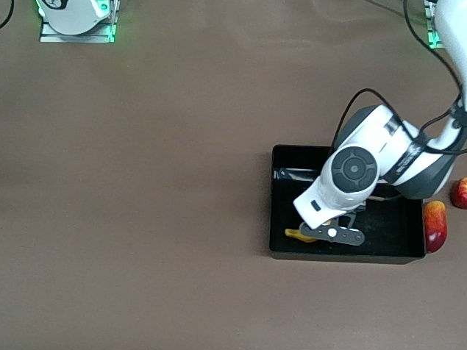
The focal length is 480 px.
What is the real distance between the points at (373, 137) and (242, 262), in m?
0.465
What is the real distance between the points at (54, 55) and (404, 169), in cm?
97.5
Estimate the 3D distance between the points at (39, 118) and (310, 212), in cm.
75.9
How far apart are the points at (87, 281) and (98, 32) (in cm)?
67.2
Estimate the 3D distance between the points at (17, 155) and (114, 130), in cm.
23.6
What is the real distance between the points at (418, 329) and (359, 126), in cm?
50.3
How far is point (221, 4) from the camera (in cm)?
128.4
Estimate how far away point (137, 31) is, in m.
1.269
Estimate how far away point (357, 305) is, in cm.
104.0
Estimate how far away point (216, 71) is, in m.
1.230
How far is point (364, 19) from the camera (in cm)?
127.0
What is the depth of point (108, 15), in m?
1.279
